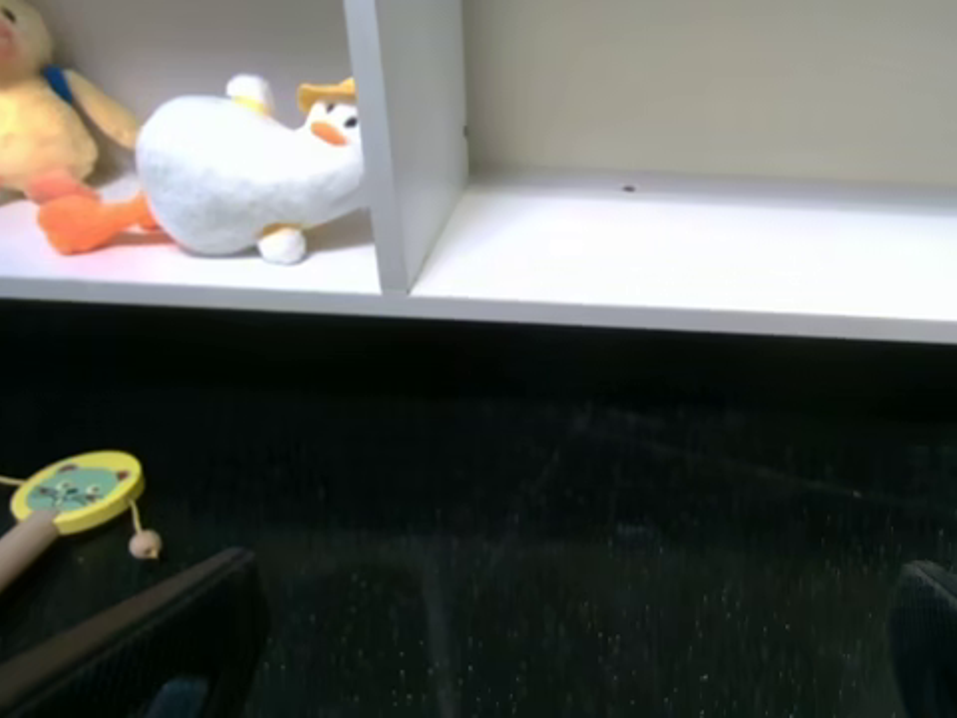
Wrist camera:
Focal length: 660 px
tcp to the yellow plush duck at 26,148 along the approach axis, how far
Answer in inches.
The along-axis distance from the fingertips to the yellow plush duck at 26,148 works out to 11.7 in.
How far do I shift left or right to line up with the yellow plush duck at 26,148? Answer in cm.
The off-center distance of the yellow plush duck at 26,148 from the gripper centerline is 31.5 cm to the left.
